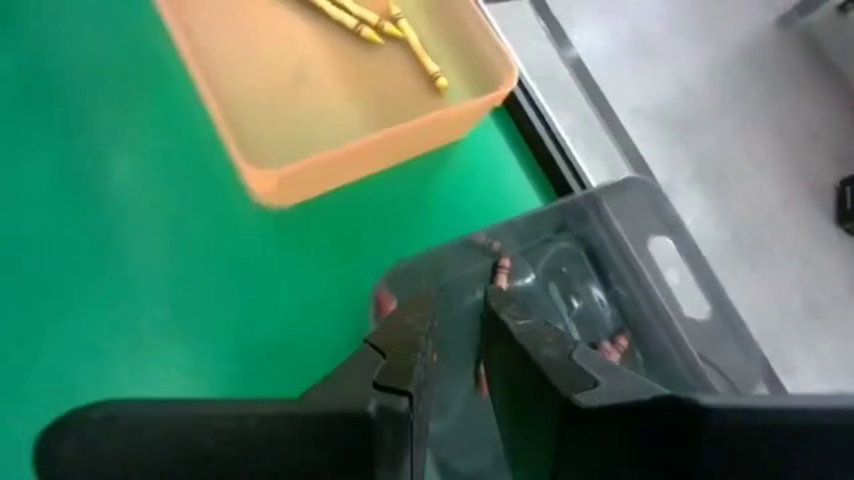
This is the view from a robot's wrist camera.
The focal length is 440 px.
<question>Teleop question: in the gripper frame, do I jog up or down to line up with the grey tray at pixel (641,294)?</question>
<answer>Down.</answer>
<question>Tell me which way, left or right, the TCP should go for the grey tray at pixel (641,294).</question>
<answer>Right.</answer>
